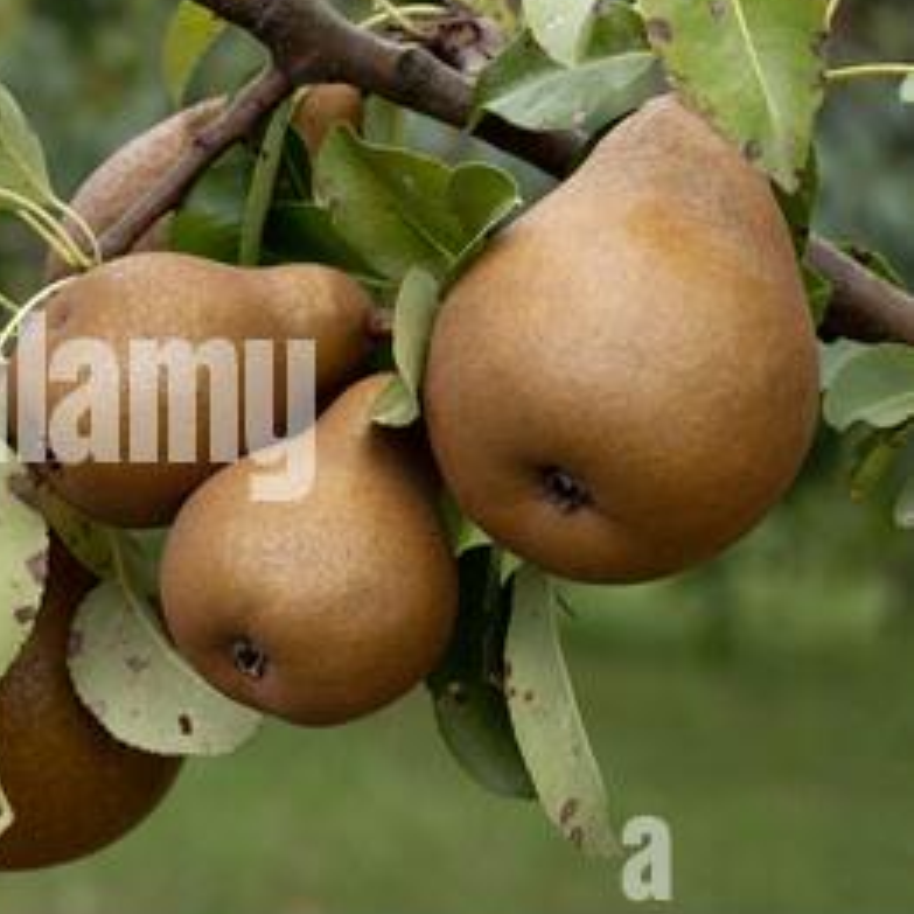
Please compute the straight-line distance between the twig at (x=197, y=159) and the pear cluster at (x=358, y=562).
roughly 10.6 cm
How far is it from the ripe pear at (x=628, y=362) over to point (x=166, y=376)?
roughly 9.3 cm
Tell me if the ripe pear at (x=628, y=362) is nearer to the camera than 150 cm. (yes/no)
yes
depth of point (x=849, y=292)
roughly 86.8 cm
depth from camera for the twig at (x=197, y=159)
roughly 88.3 cm
